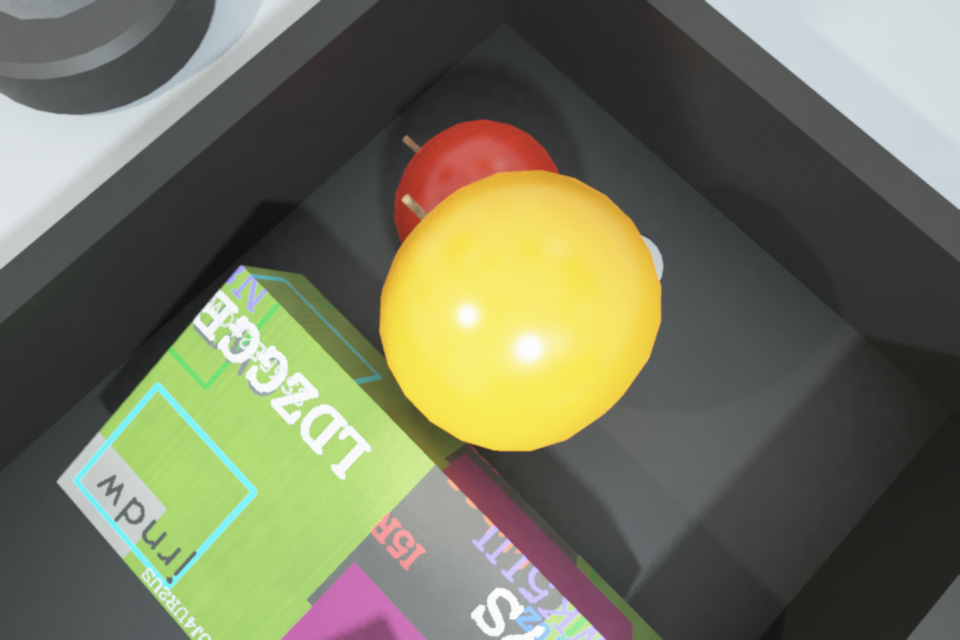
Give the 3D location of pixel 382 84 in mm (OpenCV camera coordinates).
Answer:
(-36, -87, 275)

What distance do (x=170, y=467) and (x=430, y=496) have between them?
0.269 feet

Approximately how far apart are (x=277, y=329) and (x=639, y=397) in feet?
0.447

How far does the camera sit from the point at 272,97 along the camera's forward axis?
0.752 ft

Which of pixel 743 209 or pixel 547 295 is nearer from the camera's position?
pixel 547 295

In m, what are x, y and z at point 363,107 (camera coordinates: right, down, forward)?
(-0.043, -0.079, 0.277)

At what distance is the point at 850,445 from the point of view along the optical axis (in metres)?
0.274

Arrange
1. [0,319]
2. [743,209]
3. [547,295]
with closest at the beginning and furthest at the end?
[547,295]
[0,319]
[743,209]

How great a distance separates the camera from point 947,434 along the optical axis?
266mm

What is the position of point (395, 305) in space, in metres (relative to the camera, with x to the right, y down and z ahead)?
(-0.021, -0.004, 0.185)

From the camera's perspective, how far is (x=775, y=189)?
256 mm

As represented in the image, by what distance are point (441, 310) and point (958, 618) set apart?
0.157 m

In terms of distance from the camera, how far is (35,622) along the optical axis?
0.854ft

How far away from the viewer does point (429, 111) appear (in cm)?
30.4

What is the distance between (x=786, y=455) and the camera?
0.274 metres

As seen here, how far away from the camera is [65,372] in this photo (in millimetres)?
255

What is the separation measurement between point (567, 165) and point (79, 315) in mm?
185

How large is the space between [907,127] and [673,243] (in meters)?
0.113

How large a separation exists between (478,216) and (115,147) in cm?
20.1

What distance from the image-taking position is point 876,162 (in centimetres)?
22.2

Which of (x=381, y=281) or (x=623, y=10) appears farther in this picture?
(x=381, y=281)

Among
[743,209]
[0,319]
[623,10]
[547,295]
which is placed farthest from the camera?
[743,209]
